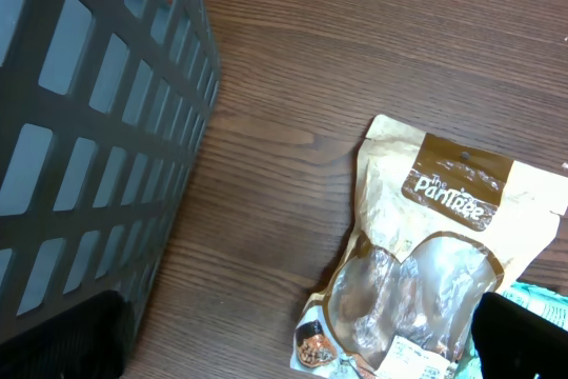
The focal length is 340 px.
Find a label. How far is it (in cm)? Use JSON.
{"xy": [457, 177], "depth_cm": 26.2}
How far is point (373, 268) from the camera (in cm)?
26.2
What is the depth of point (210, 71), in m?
0.254
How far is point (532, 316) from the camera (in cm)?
7.6
